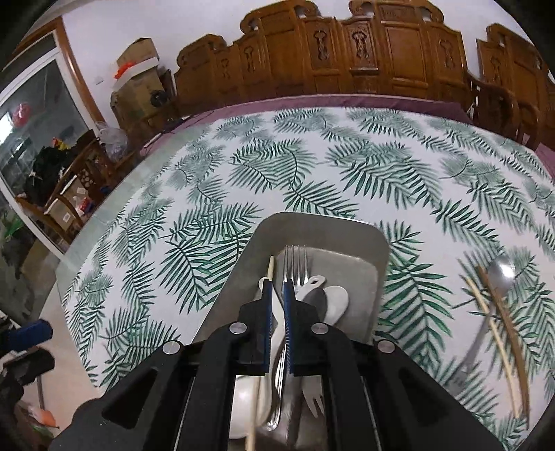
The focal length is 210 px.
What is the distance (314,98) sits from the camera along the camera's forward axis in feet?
3.13

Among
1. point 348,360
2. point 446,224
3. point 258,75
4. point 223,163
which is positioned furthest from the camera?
point 258,75

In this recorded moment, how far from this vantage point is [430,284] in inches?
6.68

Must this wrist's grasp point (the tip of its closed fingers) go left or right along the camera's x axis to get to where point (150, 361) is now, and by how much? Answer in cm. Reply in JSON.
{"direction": "left", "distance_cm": 4.5}

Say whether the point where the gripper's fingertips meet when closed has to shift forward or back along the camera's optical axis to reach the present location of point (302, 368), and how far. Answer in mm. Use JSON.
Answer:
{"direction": "back", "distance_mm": 65}

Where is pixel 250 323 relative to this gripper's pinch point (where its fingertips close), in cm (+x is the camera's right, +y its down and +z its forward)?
(-1.2, 0.1, -4.7)

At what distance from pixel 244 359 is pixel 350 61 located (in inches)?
50.70

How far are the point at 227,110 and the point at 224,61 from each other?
41.7 centimetres

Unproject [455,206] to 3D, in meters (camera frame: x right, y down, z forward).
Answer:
(0.244, -0.038, 0.213)

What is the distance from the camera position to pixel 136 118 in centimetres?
133.8

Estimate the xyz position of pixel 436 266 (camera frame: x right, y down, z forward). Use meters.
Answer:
(0.170, 0.034, 0.178)

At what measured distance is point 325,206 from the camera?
0.28 m

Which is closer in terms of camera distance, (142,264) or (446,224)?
(446,224)

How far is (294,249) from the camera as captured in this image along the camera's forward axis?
0.781ft

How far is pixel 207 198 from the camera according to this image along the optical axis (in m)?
0.36

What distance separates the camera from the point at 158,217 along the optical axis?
376 mm

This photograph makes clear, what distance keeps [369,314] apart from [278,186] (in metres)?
0.23

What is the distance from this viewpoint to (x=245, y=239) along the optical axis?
27.4cm

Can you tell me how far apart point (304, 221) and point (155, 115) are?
186.5 centimetres

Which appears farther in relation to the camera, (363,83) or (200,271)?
(363,83)

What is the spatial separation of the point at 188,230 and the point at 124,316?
173mm

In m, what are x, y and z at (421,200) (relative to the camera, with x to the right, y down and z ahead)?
(0.196, -0.045, 0.237)

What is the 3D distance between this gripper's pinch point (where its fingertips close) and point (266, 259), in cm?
9.9

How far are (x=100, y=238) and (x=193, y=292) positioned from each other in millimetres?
401

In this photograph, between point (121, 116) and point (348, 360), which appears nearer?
point (348, 360)

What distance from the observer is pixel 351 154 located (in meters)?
0.34

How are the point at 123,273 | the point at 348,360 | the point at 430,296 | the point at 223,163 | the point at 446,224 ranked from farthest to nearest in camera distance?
the point at 223,163
the point at 123,273
the point at 446,224
the point at 430,296
the point at 348,360
